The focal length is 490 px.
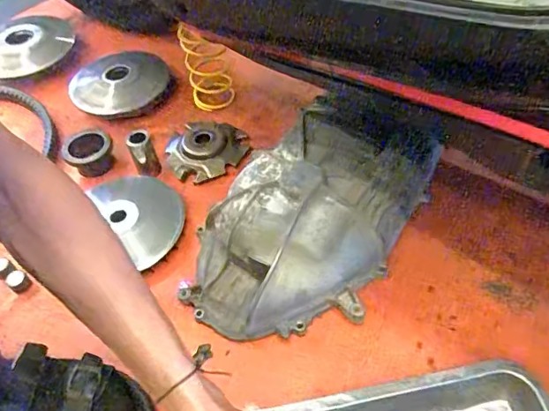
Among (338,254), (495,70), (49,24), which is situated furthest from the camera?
(49,24)

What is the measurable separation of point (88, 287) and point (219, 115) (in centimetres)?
46.6

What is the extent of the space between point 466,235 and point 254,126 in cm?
40.6

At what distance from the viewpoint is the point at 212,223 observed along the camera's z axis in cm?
61.3

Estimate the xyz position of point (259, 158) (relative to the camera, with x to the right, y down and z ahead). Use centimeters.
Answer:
(-1.9, -5.8, 60.6)

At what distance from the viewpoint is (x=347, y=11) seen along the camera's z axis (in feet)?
1.027

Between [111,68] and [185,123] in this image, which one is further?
[111,68]

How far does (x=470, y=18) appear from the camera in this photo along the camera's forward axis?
264 mm

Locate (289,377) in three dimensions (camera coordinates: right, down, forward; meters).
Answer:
(0.016, 0.184, 0.530)

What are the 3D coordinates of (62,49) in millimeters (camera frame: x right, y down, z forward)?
(-442, -324, 1028)

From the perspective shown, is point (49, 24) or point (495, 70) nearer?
point (495, 70)

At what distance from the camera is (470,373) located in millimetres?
461

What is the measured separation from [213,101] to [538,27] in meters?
0.603

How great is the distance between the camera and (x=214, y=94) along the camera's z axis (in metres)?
0.796

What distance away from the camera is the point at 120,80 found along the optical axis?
2.730 feet

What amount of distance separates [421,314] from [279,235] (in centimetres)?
18.5

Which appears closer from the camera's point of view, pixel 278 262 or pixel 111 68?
pixel 278 262

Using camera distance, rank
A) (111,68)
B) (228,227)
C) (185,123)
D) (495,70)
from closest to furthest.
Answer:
(495,70)
(228,227)
(185,123)
(111,68)

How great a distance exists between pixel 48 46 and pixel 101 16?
147 mm

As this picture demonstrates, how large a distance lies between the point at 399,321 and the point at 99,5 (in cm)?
82.2

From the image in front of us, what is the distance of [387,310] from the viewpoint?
559 mm

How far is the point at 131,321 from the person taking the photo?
0.371 m

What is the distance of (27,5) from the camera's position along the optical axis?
100.6cm
